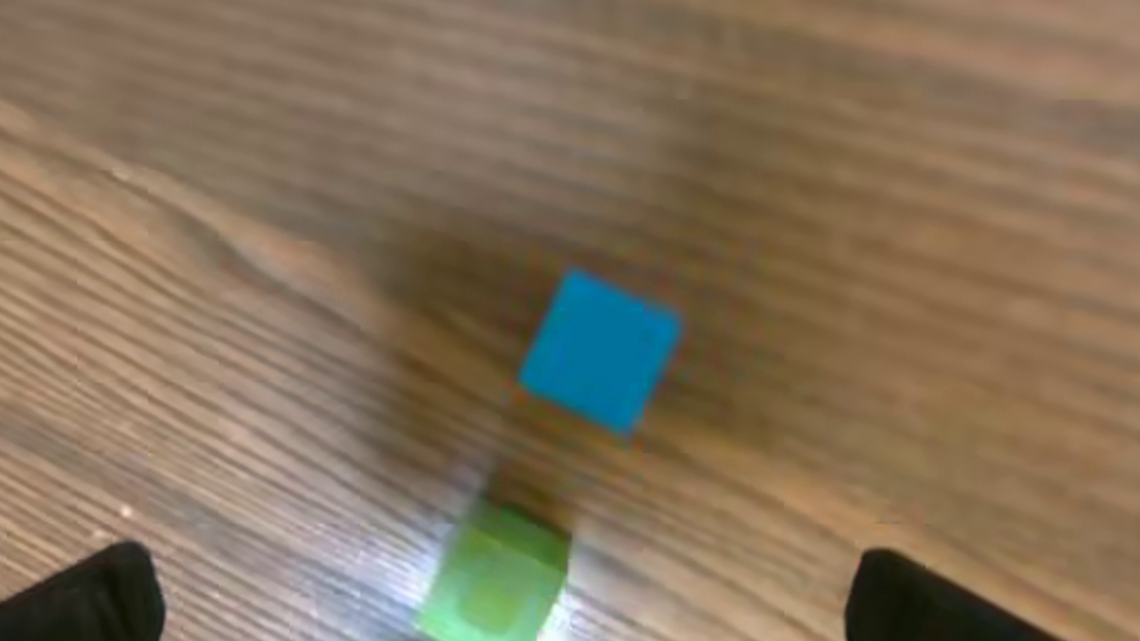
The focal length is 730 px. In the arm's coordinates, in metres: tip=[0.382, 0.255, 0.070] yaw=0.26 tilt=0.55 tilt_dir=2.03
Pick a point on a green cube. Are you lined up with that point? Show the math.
Green cube: at (498, 584)
Spot straight below the gripper: (540, 502)
Gap right in the picture ≈ -0.007 m
Gap up in the picture ≈ -0.014 m
Picture right, in the arm's axes = (cos(yaw), sin(yaw)) = (cos(0.26), sin(0.26)) = (0.966, 0.257)
Picture up, in the arm's axes = (-sin(yaw), cos(yaw)) = (-0.257, 0.966)
Move = gap right · picture right + gap up · picture up = -0.007 · (0.966, 0.257) + (-0.014) · (-0.257, 0.966) = (-0.003, -0.015) m
Target = tip + move = (0.382, 0.255) + (-0.003, -0.015) = (0.379, 0.240) m
Length of the move = √((-0.003)² + (-0.015)²) = 0.015 m
Lined up (within 0.02 m)? 0.015 < 0.02, so yes
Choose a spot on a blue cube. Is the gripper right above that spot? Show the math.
Blue cube: at (602, 348)
Spot straight below the gripper: (540, 502)
Gap right in the picture ≈ 0.014 m
Gap up in the picture ≈ 0.037 m
Picture right, in the arm's axes = (cos(yaw), sin(yaw)) = (cos(0.26), sin(0.26)) = (0.966, 0.257)
Picture up, in the arm's axes = (-sin(yaw), cos(yaw)) = (-0.257, 0.966)
Move = gap right · picture right + gap up · picture up = 0.014 · (0.966, 0.257) + 0.037 · (-0.257, 0.966) = (0.004, 0.039) m
Target = tip + move = (0.382, 0.255) + (0.004, 0.039) = (0.386, 0.294) m
Length of the move = √(0.004² + 0.039²) = 0.039 m
Lined up (within 0.02 m)? 0.039 ≥ 0.02, so no
